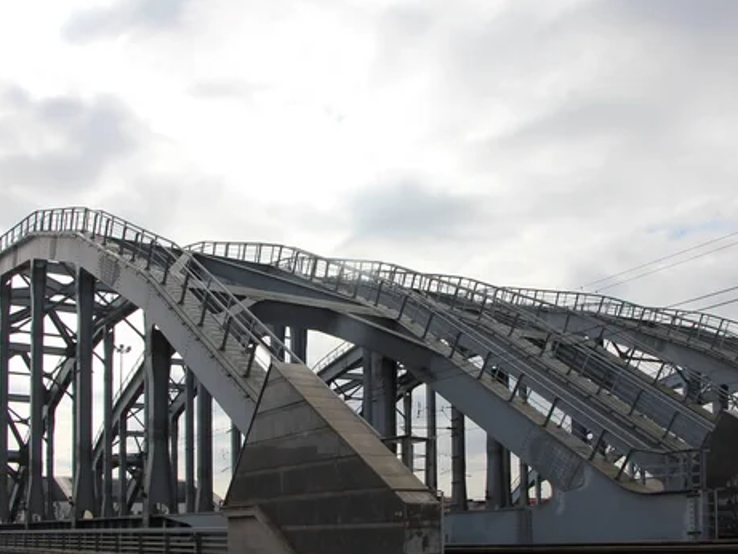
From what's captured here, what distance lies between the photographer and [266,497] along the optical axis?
14.8m

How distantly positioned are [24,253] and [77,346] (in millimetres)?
9139

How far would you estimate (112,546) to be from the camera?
2193 cm

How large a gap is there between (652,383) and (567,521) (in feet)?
32.2

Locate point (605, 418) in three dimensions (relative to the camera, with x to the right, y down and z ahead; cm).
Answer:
(656, 393, 2746)

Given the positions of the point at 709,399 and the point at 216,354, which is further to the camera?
the point at 709,399

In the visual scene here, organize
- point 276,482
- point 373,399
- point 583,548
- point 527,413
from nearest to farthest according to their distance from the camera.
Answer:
point 276,482 < point 583,548 < point 527,413 < point 373,399

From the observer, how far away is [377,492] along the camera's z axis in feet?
41.3

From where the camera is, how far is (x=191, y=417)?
42.6 metres

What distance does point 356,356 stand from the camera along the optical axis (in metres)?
49.2

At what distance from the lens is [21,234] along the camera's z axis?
44.0 metres

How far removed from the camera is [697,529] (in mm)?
21933

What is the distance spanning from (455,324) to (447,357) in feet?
7.88

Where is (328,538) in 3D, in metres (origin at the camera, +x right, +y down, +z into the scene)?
(-0.54, 3.51, 13.32)

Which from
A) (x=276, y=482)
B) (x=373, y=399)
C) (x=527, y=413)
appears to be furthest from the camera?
(x=373, y=399)

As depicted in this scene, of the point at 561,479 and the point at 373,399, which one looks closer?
the point at 561,479

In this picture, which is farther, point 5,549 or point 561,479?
point 5,549

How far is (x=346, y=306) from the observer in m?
32.5

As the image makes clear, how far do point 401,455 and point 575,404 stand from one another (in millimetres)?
14558

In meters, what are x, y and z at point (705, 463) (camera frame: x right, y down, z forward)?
(8.00, 4.44, 23.53)

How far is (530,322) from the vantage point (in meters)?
38.1

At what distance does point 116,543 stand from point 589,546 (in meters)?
9.94

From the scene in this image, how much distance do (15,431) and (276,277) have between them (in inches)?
1155
